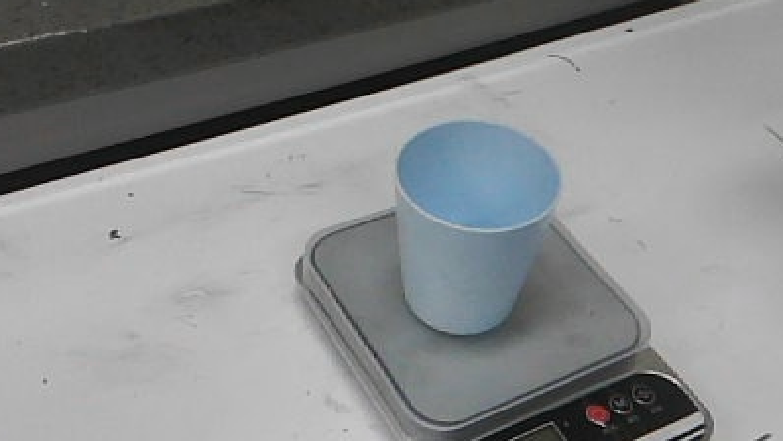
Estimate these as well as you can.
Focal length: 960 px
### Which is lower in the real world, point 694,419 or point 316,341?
Point 316,341

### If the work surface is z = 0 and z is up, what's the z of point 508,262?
95 millimeters

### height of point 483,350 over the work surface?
37 millimeters

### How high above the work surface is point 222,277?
0 millimeters

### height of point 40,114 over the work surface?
45 millimeters

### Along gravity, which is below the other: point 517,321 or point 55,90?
Point 517,321

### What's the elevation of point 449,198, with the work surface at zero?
85 millimeters

